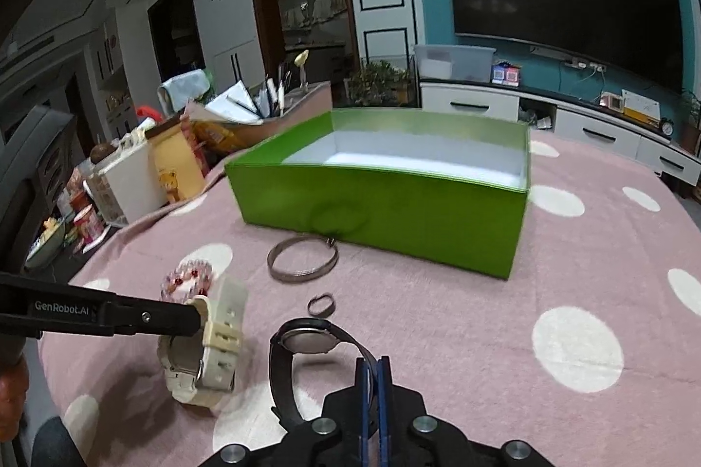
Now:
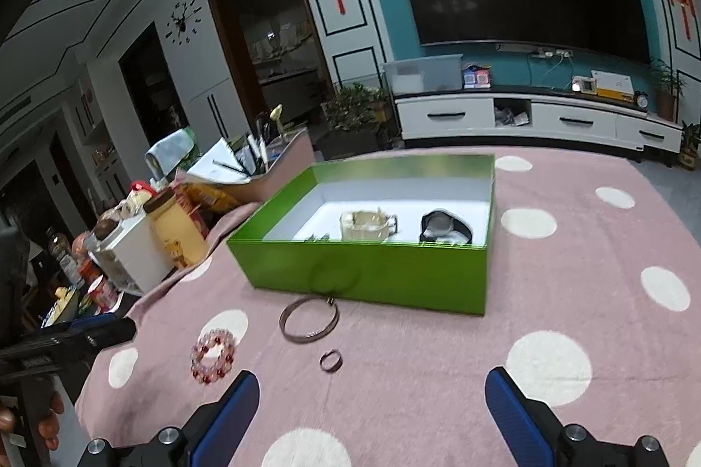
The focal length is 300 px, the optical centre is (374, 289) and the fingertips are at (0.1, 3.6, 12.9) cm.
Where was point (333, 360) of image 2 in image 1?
[323, 305]
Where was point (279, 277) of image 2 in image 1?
[277, 211]
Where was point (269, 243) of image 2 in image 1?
[272, 168]
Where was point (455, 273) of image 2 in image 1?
[483, 222]
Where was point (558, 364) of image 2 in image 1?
[589, 345]
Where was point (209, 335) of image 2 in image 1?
[186, 267]
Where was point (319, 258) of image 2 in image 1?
[326, 193]
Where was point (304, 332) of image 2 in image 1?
[293, 270]
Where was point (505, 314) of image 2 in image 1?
[531, 282]
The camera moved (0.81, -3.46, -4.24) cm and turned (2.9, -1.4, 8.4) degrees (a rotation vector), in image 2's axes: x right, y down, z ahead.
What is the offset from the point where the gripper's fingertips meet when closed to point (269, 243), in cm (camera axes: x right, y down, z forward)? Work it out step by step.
In image 1: (272, 168)
Lens distortion: too large to triangulate
Depth by eye: about 28.0 cm
Right of the camera: about -10.3 cm
Down from the camera: about -4.5 cm
Offset = (right, down, depth) - fingertips = (-10.3, -4.5, 28.0) - (0.1, 3.6, 12.9) = (-10.4, -8.1, 15.1) cm
If I closed now, would that point be between the fingertips? no
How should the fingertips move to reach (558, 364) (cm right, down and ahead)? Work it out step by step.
In image 1: (589, 345)
Lens distortion: too large to triangulate
Depth by eye: about 19.7 cm
Right of the camera: about 14.3 cm
Down from the camera: about 5.8 cm
Offset = (right, down, depth) - fingertips = (14.3, 5.8, 19.7) - (0.1, 3.6, 12.9) = (14.2, 2.2, 6.8) cm
If I closed now, would that point be between the fingertips? no
